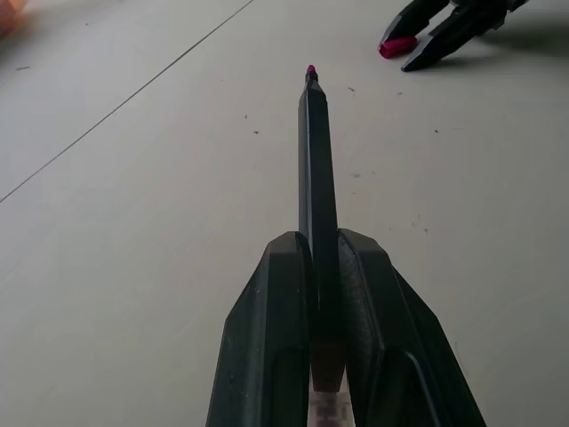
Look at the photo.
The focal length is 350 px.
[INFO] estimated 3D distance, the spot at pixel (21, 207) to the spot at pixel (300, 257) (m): 0.21
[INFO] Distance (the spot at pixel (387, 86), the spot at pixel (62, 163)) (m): 0.23
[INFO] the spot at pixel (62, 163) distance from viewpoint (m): 0.23
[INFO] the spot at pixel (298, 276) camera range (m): 0.07
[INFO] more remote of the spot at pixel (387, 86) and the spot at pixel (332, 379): spot at pixel (387, 86)
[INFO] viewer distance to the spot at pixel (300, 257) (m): 0.07
